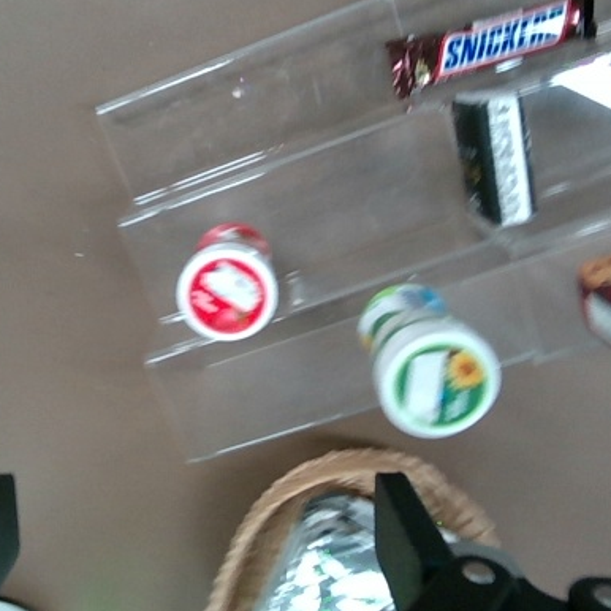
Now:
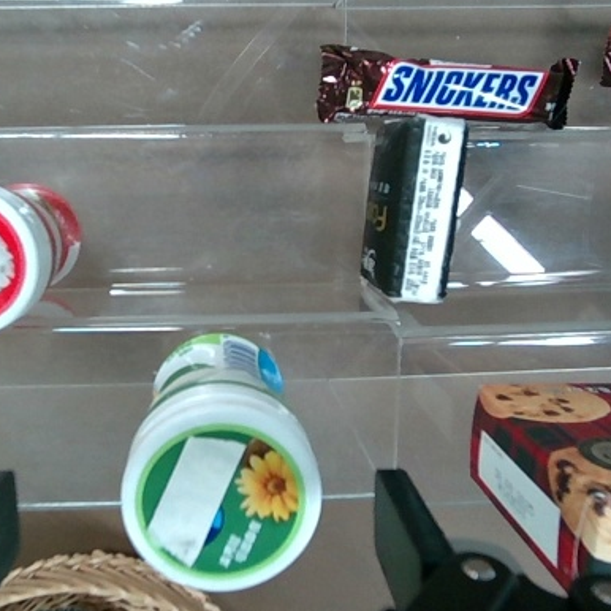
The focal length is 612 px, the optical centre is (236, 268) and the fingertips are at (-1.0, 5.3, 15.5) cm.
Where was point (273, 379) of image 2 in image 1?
[438, 304]
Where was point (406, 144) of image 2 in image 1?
[478, 122]
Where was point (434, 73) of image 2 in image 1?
[479, 35]
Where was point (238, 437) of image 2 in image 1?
[438, 349]
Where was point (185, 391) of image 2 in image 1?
[397, 333]
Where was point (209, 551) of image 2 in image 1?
[443, 412]
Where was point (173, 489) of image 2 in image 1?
[413, 387]
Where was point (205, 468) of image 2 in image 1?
[426, 371]
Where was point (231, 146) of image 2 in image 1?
[348, 149]
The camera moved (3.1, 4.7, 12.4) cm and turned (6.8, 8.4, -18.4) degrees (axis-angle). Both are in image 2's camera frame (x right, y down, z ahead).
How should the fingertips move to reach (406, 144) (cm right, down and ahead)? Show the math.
Match in image 1: (478, 122)
Lens distortion: small
Without the rotation = (478, 122) rotated by (-6.8, -8.4, 18.4) degrees = (398, 265)
Disparity in y = 265 - 144 = 121 px
Pixels from centre = 265 - 268 = -3 px
Depth = (focal length * move down - pixels from centre * move ahead) / disparity = (612 * 4.7 - (-3) * 12.4) / 121 = (2876.4 - (-37.2)) / 121 = 2913.6 / 121 = 24.1 cm
Right of the camera = (x - centre x) * depth / focal length = (406 - 236) * 24.1 / 612 = 6.7 cm
Down from the camera = (y - centre y) * depth / focal length = (144 - 268) * 24.1 / 612 = -4.9 cm
From the fingertips = (right, down, depth) - fingertips = (6.7, -4.9, 24.1) - (-1.0, 5.3, 15.5) = (7.7, -10.2, 8.6) cm
Would the fingertips close on that exact spot? no
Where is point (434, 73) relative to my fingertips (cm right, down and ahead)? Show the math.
Match in image 1: (479, 35)
Lens distortion: small
Without the rotation = (479, 35) rotated by (-6.8, -8.4, 18.4) degrees = (420, 190)
Disparity in y = 190 - 73 = 117 px
Pixels from centre = 190 - 268 = -78 px
Depth = (focal length * move down - pixels from centre * move ahead) / disparity = (612 * 4.7 - (-78) * 12.4) / 117 = (2876.4 - (-967.2)) / 117 = 3843.6 / 117 = 32.9 cm
Right of the camera = (x - centre x) * depth / focal length = (434 - 236) * 32.9 / 612 = 10.6 cm
Down from the camera = (y - centre y) * depth / focal length = (73 - 268) * 32.9 / 612 = -10.5 cm
From the fingertips = (right, down, depth) - fingertips = (10.6, -10.5, 32.9) - (-1.0, 5.3, 15.5) = (11.6, -15.8, 17.4) cm
Would the fingertips close on that exact spot? no
